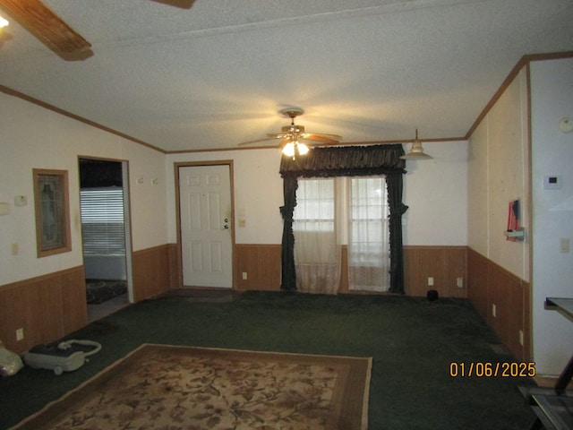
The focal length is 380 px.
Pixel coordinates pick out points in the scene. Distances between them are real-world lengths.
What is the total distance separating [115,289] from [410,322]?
4.54 meters

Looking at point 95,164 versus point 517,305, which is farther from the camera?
point 95,164

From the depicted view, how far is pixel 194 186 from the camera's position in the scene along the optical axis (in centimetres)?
620

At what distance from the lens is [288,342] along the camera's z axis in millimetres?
3869

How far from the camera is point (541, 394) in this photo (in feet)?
6.38

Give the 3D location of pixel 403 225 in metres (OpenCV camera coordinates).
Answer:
(1.67, 0.15, 5.45)

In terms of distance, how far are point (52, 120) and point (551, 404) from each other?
15.7 feet

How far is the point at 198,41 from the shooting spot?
265cm

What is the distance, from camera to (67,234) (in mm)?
4273

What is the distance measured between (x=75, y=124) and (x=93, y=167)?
2359 mm

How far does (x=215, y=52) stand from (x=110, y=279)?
17.4 feet

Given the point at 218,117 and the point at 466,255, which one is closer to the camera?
the point at 218,117

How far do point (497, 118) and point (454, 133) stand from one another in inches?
52.6

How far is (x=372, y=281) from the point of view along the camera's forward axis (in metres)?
5.52

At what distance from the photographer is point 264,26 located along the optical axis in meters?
2.45

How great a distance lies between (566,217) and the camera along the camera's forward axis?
285 cm

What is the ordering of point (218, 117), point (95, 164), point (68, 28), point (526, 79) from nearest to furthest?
point (68, 28), point (526, 79), point (218, 117), point (95, 164)

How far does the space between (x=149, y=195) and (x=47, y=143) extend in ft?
6.21

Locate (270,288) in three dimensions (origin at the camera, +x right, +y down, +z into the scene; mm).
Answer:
(-244, 1136, 5938)

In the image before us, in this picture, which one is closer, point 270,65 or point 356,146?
point 270,65

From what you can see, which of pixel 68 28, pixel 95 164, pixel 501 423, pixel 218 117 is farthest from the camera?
pixel 95 164

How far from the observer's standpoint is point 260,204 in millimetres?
5930

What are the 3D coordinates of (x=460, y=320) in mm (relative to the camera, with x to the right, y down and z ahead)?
(1989, 1202, 4355)
